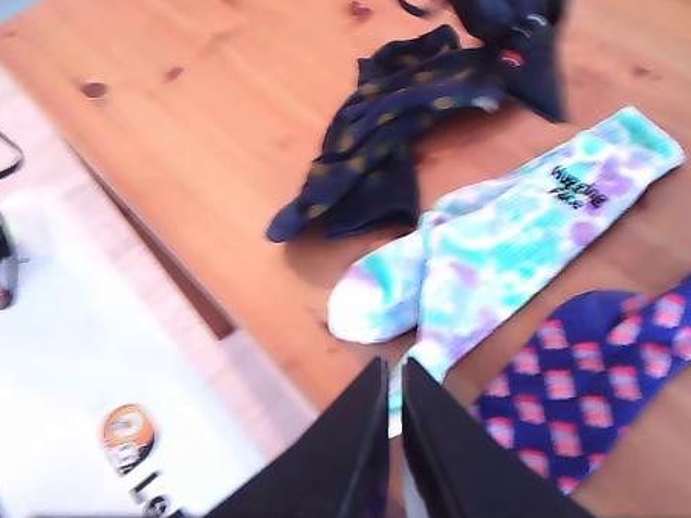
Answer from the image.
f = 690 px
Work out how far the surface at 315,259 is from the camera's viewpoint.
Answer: 561 mm
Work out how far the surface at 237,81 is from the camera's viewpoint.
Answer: 697 mm
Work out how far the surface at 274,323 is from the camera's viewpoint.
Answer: 535 mm
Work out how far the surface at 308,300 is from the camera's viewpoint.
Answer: 540 mm
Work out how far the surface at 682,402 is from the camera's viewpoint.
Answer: 443 mm
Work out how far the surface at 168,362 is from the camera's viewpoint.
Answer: 516 mm
